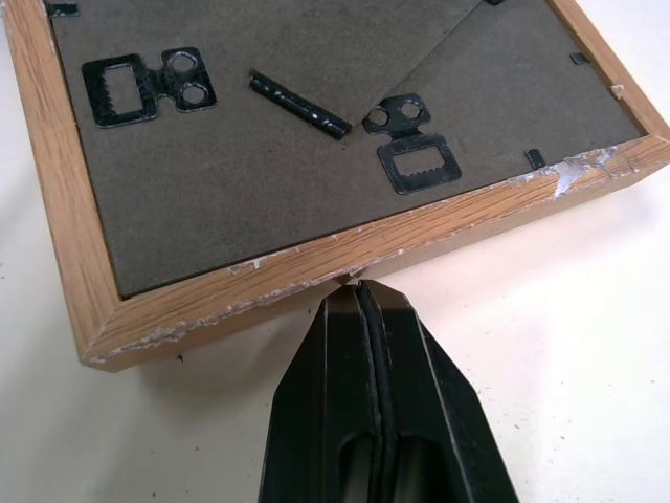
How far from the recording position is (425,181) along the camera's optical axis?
0.105 m

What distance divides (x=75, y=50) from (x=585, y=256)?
159 millimetres

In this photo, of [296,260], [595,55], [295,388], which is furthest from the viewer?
[595,55]

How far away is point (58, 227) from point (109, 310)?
0.069ft

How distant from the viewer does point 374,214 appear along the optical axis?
97 millimetres

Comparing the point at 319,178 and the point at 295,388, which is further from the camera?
the point at 319,178

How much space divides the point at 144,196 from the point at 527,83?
11.6 centimetres

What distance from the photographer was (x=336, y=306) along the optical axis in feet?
0.250

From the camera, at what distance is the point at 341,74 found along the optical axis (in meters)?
0.111

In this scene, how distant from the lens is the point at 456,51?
12.6 centimetres

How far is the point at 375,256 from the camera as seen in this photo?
0.092 meters

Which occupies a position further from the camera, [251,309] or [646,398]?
[646,398]

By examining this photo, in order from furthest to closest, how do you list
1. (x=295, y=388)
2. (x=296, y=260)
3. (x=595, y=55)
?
(x=595, y=55) > (x=296, y=260) > (x=295, y=388)

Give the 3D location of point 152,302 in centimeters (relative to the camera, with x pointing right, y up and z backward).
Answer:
(-3.4, -1.0, -8.0)

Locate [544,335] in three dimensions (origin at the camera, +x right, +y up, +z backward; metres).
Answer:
(0.063, -0.025, -0.121)

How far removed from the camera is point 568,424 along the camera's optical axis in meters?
0.112

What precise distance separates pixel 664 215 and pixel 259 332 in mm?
148

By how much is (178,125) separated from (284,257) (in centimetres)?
4.2

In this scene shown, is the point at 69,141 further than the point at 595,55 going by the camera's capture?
No

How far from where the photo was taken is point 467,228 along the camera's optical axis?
3.97 inches

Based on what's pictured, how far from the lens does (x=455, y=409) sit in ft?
0.201

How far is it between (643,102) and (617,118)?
0.011 m

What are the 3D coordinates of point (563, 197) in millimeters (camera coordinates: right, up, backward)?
(65, 15, -113)
